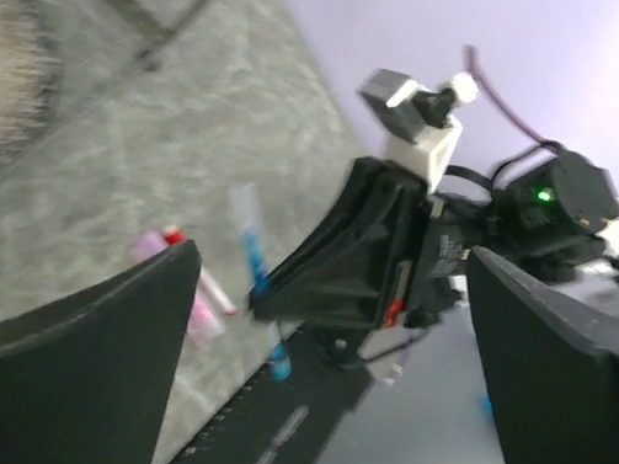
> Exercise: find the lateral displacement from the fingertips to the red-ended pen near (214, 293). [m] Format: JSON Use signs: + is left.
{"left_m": 0.136}
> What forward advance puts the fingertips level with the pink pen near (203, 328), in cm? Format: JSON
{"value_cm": 11.1}
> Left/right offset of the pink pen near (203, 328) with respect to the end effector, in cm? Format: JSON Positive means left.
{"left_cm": 13.5}
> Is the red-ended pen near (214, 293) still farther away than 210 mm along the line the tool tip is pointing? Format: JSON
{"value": false}
